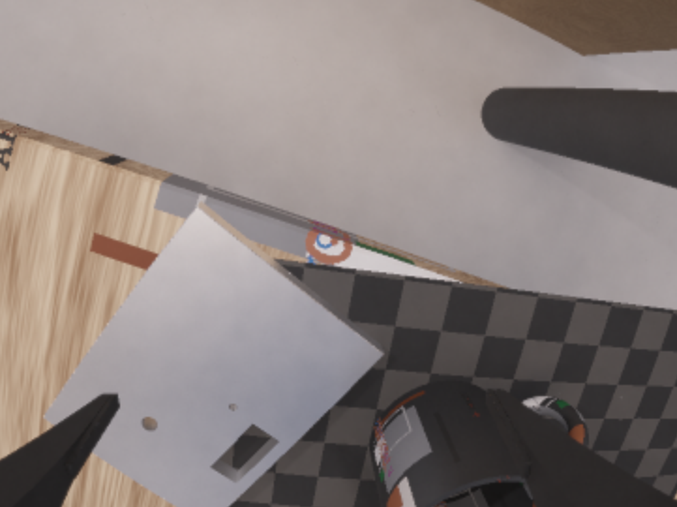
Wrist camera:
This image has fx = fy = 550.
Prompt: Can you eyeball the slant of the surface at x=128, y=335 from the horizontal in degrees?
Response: About 0°.

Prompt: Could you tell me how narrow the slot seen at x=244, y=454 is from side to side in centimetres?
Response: About 1.7 centimetres.

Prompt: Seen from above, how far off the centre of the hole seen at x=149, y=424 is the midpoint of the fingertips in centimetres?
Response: About 10.2 centimetres.

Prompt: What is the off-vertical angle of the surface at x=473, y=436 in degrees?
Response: About 0°.

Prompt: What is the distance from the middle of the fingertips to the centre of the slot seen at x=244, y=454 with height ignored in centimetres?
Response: About 9.3 centimetres.

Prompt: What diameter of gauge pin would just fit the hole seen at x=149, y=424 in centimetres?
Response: About 0.9 centimetres.

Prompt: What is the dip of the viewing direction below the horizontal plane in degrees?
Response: About 73°.

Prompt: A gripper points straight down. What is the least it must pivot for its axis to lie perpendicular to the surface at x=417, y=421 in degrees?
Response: About 89°.

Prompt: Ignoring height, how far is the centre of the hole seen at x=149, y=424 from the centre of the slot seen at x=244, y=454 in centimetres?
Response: About 5.0 centimetres.

